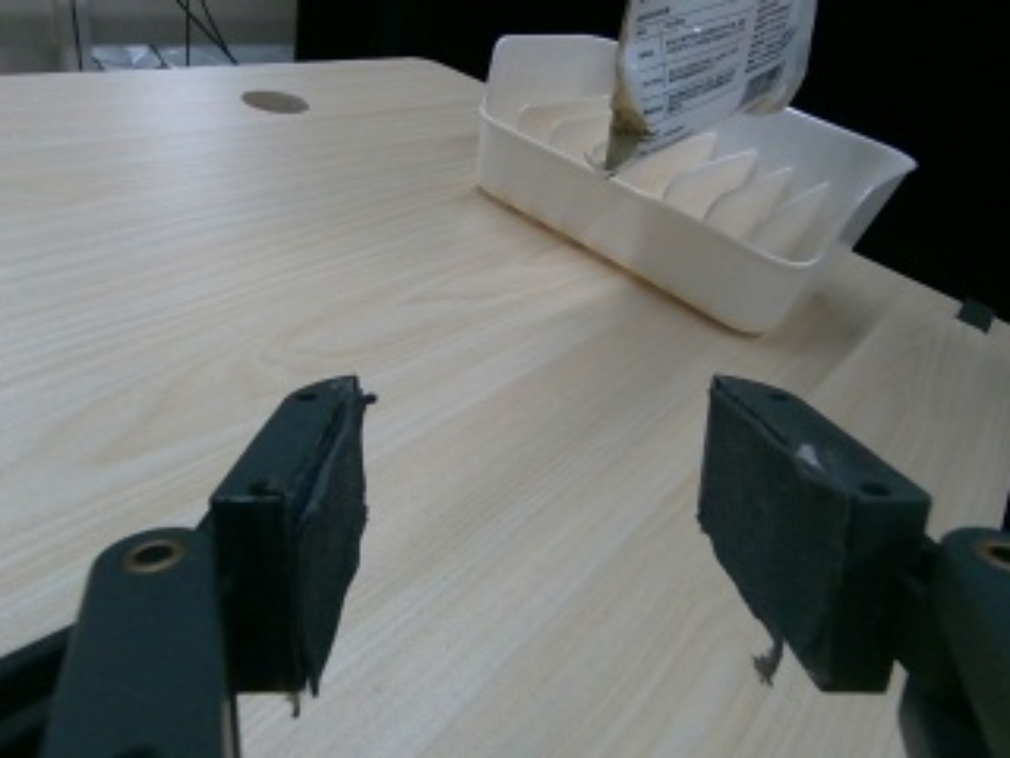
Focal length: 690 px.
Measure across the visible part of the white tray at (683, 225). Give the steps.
Actual span ≈ 22.9 cm
Edges: (481, 109), (843, 250)
Span in the image = √((843 - 481)² + (250 - 109)²) = 388 px
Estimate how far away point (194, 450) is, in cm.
23.1
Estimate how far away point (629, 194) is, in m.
0.373
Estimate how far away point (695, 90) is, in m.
0.312
